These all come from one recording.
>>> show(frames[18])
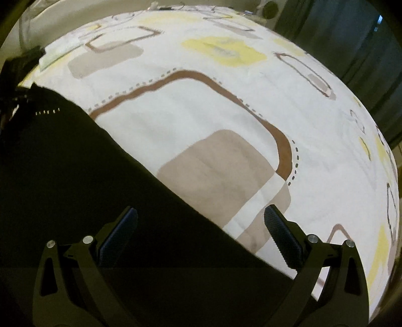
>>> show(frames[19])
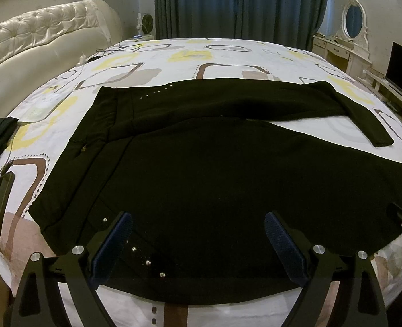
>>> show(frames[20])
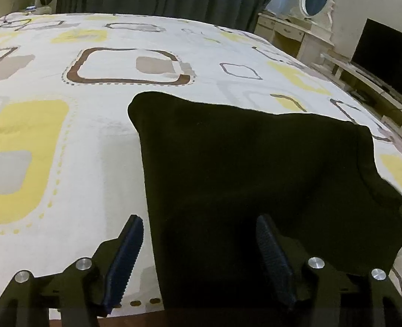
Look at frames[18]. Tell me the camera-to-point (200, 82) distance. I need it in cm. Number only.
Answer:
22.4
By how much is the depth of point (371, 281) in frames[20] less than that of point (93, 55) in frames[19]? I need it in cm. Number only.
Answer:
85.2
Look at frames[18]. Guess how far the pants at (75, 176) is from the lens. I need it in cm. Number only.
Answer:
12.3
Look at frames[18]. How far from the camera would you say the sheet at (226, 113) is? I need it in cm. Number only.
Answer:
20.0
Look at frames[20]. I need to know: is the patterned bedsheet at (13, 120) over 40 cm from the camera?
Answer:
no
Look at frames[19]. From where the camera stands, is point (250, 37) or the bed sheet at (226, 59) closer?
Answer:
bed sheet at (226, 59)
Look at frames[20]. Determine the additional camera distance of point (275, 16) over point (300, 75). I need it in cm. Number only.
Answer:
167.0
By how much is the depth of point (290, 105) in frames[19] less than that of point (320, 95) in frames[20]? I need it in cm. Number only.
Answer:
33.3
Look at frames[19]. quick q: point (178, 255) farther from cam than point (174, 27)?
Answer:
no
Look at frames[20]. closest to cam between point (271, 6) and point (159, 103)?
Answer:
point (159, 103)
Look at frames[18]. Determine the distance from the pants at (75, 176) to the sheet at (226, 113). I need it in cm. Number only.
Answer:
20.1
